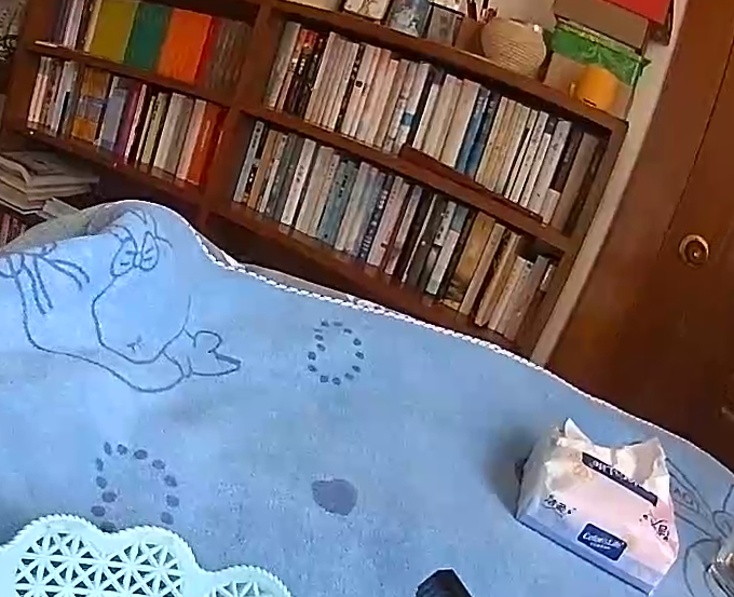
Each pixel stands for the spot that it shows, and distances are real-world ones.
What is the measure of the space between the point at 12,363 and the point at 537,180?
3.996ft

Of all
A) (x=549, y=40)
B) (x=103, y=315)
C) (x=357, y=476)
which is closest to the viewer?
(x=103, y=315)

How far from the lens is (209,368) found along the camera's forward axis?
0.457m

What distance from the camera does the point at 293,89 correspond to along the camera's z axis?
1523 mm

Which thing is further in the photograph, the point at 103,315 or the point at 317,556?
the point at 103,315

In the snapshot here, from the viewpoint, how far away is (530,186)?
136.3 cm

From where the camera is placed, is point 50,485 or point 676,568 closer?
point 50,485

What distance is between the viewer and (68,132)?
69.82 inches

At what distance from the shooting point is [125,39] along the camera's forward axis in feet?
5.540

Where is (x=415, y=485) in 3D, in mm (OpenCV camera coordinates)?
(35, 121, 430)

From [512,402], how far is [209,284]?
28.2cm

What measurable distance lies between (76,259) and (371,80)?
3.961ft

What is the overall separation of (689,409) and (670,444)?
90.3 cm

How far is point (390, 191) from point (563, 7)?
58.0 centimetres

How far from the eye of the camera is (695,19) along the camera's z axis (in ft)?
4.299

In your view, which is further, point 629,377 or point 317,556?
point 629,377

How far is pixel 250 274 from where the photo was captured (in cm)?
57.1

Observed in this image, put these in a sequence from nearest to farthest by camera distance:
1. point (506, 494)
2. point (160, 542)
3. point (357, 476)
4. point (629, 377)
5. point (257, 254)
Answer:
point (160, 542)
point (357, 476)
point (506, 494)
point (629, 377)
point (257, 254)

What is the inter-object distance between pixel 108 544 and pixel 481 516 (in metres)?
0.283

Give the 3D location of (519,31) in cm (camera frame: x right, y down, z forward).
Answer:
(33.7, -54.5, 127.1)

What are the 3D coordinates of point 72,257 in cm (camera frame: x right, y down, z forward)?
(-16.6, -2.7, 35.5)

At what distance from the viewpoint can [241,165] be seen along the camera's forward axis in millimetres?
1599

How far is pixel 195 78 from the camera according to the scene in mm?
1633
